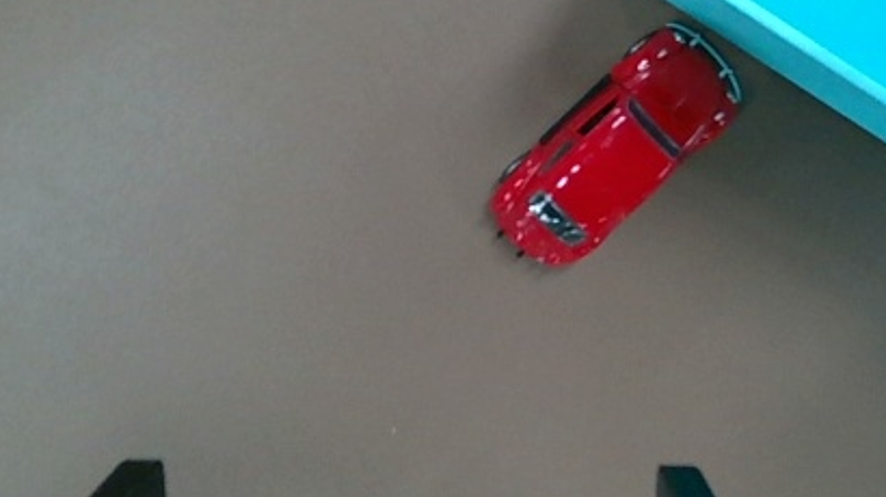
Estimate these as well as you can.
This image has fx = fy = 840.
The tiny glossy red beetle car less wide than 60 mm? Reply YES or NO. YES.
Give me a length estimate for the tiny glossy red beetle car. (Unit: millimetres) It's about 111 mm long.
Camera distance of the tiny glossy red beetle car (millimetres)? 319 mm, roughly.
